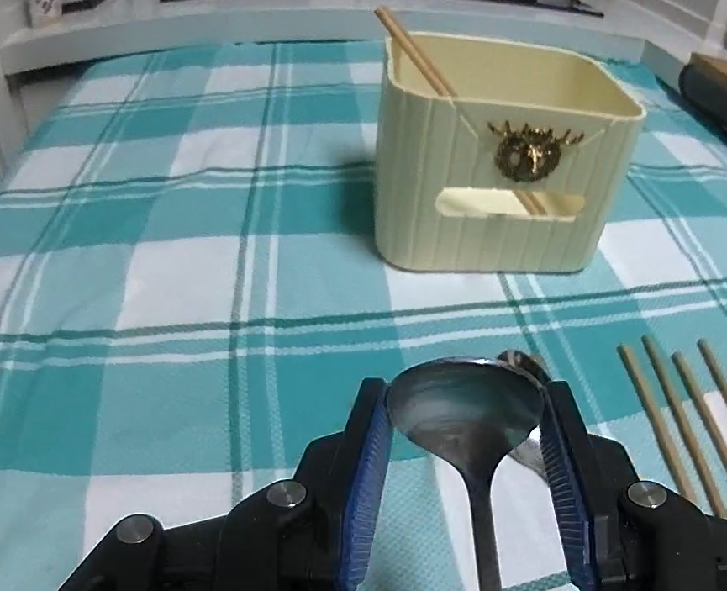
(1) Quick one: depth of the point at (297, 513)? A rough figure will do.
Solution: From the look of it, the point at (297, 513) is 79 mm from the camera.
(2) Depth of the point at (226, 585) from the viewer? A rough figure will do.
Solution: Measured from the camera, the point at (226, 585) is 64 mm away.
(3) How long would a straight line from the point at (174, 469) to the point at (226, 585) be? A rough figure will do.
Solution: The point at (174, 469) and the point at (226, 585) sit about 190 mm from each other.
